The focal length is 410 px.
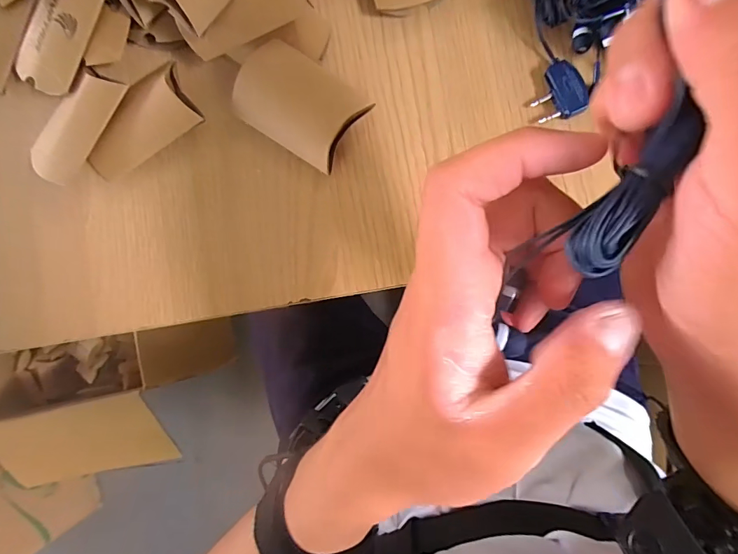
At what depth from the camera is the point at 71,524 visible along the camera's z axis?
105.3 centimetres

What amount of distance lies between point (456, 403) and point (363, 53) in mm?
244

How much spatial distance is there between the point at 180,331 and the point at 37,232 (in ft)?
1.562

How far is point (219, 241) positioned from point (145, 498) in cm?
131.6

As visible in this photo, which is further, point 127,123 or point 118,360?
point 118,360

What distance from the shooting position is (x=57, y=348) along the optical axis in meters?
0.828

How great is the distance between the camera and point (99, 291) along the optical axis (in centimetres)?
29.5

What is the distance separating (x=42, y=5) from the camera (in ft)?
0.899

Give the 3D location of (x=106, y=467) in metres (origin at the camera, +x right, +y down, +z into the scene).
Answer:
(-0.704, 0.507, 1.092)

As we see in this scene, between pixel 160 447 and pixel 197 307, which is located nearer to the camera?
pixel 197 307

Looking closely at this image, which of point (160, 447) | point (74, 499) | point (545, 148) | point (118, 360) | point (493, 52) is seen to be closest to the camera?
point (545, 148)

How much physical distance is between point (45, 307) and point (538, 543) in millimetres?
401

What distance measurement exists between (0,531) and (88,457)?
0.684 ft

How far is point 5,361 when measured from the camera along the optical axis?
80.4 centimetres

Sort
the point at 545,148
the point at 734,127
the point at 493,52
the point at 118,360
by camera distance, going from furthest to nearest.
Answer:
the point at 118,360
the point at 493,52
the point at 545,148
the point at 734,127

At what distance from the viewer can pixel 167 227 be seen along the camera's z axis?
28.7cm

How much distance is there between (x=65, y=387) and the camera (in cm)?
87.7

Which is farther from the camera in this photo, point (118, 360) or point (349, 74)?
point (118, 360)

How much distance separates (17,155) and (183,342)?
505 mm

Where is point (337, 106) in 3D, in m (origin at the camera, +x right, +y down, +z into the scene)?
(-0.022, -0.117, 0.272)

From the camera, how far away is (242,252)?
285 millimetres

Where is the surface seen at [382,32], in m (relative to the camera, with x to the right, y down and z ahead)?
(0.009, -0.169, 0.273)

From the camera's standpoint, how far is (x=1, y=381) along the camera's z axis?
0.813m
